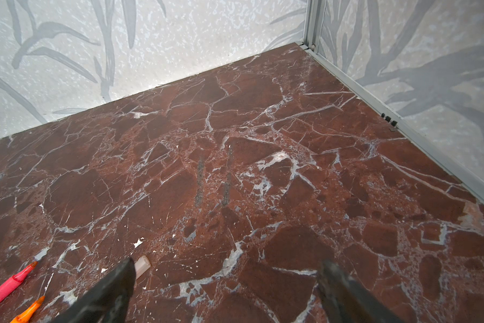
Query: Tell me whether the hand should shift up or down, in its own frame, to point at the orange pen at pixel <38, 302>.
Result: Move the gripper down.
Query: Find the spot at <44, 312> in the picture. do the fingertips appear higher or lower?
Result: In the picture, the fingertips appear higher than the spot at <44, 312>.
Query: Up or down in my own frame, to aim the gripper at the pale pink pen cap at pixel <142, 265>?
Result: It's down in the gripper's frame.
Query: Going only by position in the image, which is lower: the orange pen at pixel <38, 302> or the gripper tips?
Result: The orange pen at pixel <38, 302> is lower in the image.
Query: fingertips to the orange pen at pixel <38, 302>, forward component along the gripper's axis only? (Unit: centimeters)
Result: Around 6.8 centimeters to go.
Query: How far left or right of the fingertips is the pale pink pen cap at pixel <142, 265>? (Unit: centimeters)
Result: Just about 9.8 centimeters left.
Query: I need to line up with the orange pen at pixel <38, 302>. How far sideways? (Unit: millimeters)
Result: Maybe 228 millimeters left.
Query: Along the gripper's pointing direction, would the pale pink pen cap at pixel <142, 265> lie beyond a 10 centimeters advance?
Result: No.
